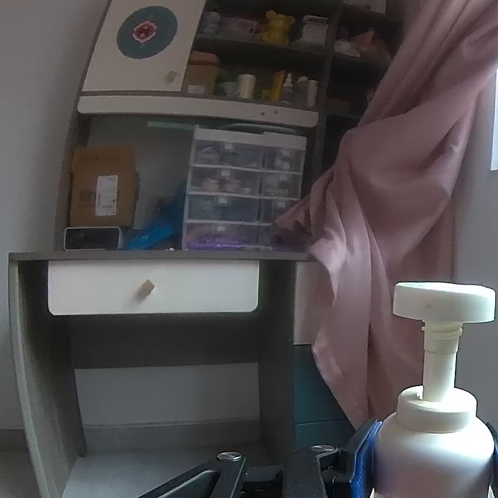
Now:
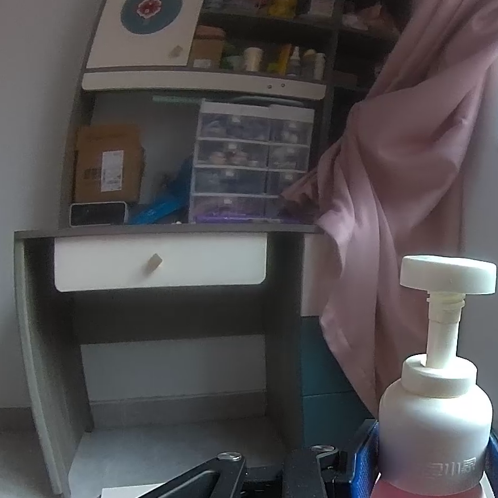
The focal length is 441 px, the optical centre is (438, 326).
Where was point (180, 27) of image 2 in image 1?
[174, 52]
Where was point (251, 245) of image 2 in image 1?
[243, 273]
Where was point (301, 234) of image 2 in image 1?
[293, 262]
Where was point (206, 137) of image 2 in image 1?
[199, 164]
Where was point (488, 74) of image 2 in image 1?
[478, 100]
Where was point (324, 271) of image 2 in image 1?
[316, 299]
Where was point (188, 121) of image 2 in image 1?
[182, 146]
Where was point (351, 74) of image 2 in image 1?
[344, 100]
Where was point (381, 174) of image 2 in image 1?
[373, 202]
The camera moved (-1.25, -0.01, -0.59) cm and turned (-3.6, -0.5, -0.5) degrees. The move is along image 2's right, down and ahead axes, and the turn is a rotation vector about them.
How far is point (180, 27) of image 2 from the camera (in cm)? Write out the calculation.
Match in image 1: (174, 52)
Lens distortion: too large to triangulate
Depth by eye ≈ 118.0 cm
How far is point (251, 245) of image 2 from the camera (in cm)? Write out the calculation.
Match in image 1: (243, 273)
Lens distortion: too large to triangulate
Depth by eye ≈ 134.8 cm
